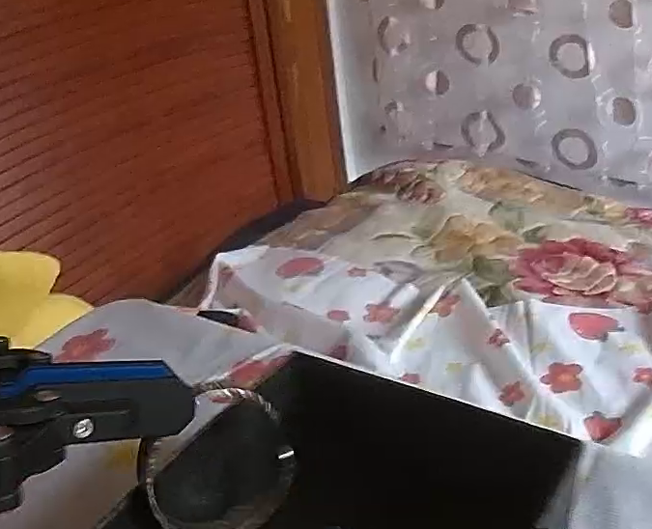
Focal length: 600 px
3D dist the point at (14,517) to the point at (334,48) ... 219.3 cm
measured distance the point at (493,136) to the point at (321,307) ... 135.7 cm
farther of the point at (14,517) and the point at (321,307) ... the point at (321,307)
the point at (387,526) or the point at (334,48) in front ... the point at (387,526)
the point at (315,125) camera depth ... 220.7 cm
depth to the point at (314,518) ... 22.6 cm
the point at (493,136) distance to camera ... 200.7 cm
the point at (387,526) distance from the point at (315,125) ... 209.1 cm
